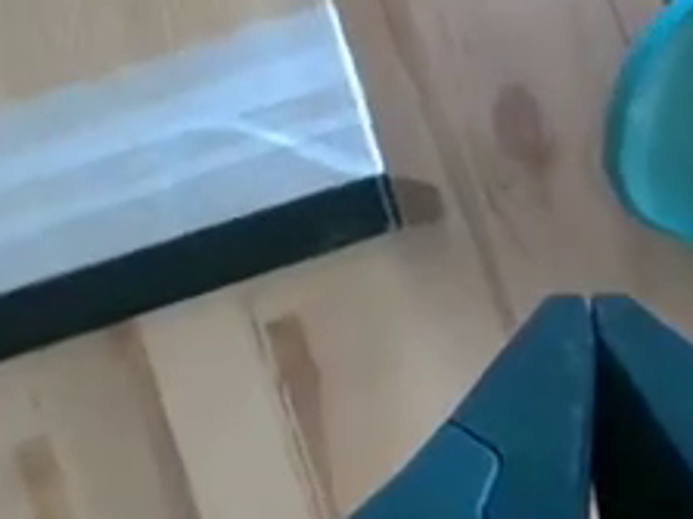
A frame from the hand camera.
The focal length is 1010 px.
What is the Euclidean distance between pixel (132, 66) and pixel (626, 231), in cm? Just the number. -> 20.2
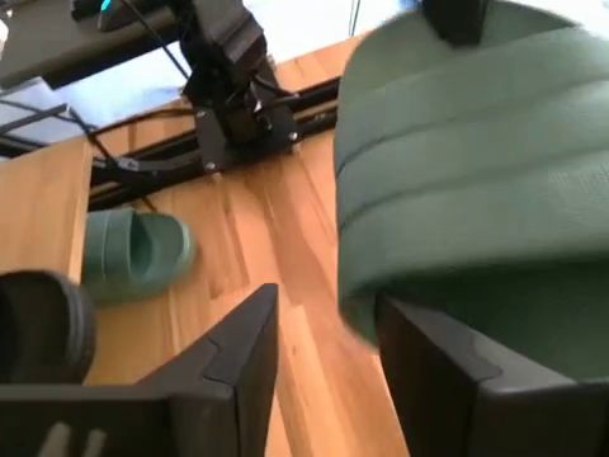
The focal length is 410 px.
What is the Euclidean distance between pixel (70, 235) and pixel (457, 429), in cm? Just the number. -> 31.7
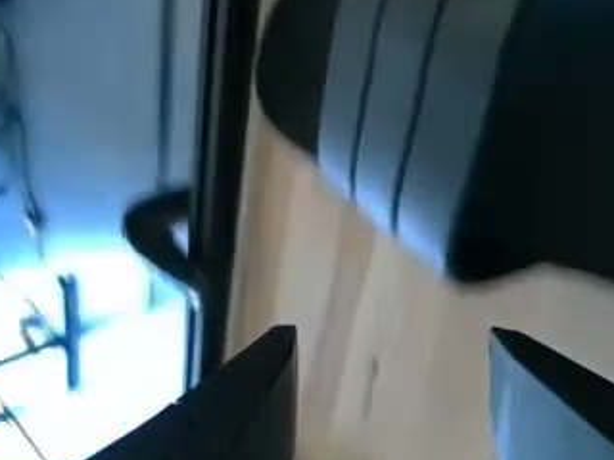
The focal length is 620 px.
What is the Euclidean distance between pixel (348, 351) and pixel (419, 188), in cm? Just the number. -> 16.3
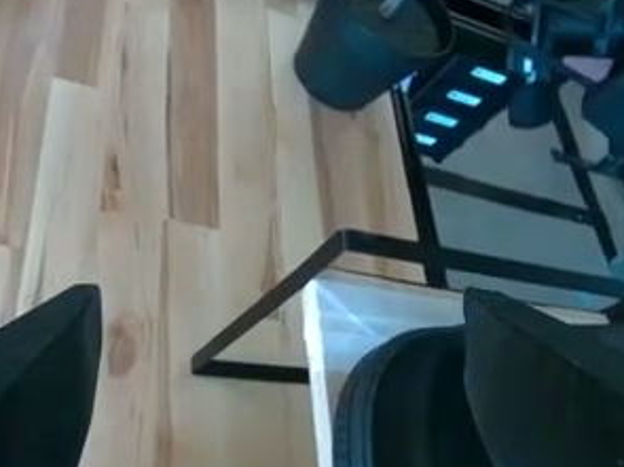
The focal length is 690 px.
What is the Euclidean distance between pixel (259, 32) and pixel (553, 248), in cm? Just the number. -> 178.5
